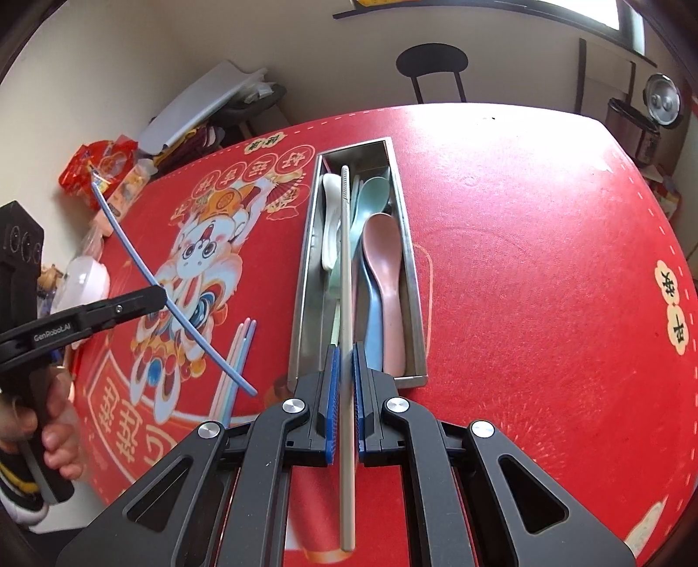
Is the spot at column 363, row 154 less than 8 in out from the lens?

no

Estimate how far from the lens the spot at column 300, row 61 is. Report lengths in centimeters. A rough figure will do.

85 cm

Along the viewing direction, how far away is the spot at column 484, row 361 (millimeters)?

185 mm

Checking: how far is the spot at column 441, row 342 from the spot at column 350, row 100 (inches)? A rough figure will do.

47 in

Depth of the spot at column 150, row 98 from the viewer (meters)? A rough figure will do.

0.72 m

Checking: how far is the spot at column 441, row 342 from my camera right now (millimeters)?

204 mm

